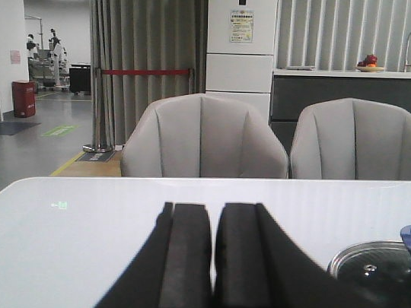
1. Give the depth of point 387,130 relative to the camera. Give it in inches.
Approximately 46.4 in.
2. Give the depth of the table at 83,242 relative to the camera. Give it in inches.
Approximately 22.9 in.
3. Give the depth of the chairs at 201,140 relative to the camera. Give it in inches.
Approximately 46.3 in.
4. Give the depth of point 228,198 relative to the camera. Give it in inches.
Approximately 30.5 in.
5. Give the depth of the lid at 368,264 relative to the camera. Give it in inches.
Approximately 15.1 in.
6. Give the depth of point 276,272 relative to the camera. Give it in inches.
Approximately 3.2 in.
